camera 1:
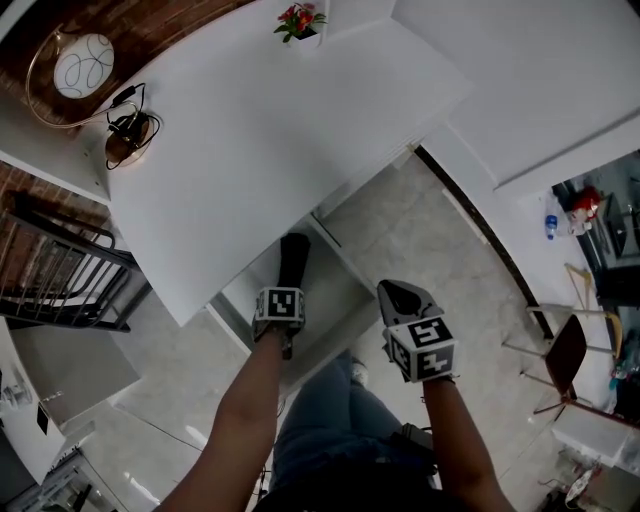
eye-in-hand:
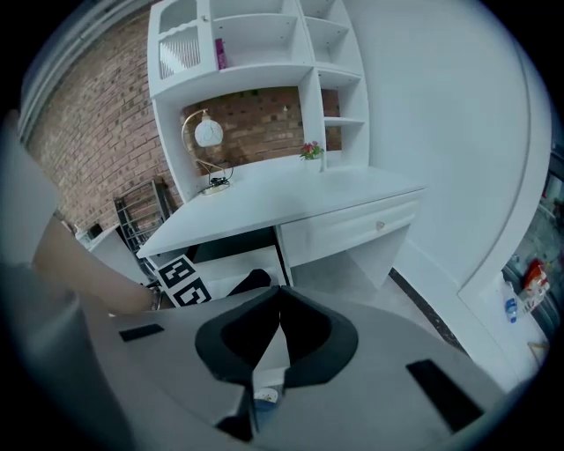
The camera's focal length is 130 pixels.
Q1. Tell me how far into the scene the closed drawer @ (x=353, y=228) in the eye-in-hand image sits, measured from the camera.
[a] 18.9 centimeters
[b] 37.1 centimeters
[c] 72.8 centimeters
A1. [b]

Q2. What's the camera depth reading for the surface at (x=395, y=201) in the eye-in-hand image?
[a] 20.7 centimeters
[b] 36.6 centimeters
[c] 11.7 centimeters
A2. [b]

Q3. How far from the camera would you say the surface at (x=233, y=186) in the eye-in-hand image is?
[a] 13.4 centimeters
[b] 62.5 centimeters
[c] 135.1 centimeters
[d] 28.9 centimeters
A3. [b]

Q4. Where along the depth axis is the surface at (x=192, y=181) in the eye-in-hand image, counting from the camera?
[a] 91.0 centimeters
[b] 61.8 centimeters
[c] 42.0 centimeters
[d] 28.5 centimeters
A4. [b]

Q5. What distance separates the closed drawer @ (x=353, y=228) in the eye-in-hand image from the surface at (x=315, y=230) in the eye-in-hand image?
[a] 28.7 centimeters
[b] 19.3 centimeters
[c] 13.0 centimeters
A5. [c]

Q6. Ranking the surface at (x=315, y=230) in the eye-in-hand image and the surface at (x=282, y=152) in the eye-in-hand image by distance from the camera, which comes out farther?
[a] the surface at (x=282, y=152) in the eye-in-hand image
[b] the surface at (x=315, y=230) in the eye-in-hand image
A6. [a]

